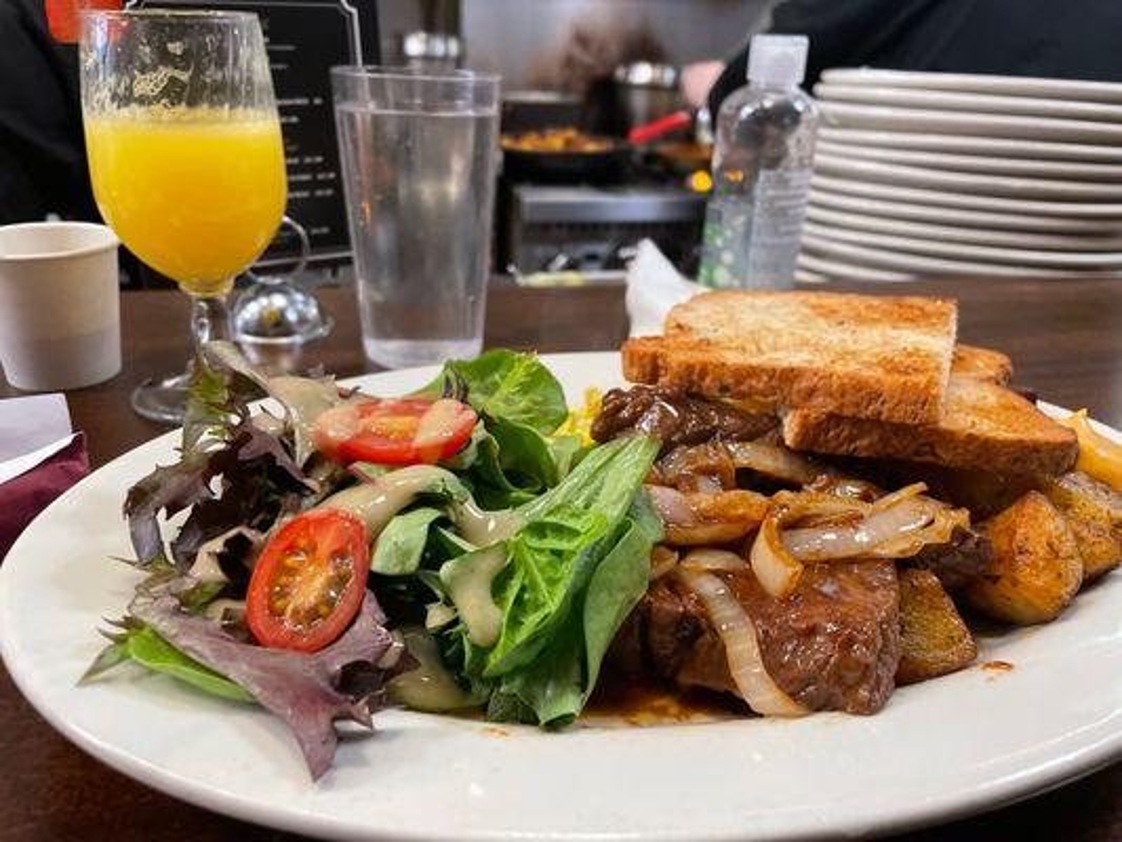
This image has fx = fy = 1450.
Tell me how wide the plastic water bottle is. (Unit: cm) 5.2 centimetres
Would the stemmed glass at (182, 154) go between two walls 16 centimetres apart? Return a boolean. True
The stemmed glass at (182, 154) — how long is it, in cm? I'd put the stemmed glass at (182, 154) at 15.5 centimetres.
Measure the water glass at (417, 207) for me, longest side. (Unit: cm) About 12.6 centimetres.
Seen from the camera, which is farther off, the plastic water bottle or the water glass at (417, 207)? the plastic water bottle
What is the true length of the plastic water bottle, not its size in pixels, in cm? It's 13.7 centimetres long.
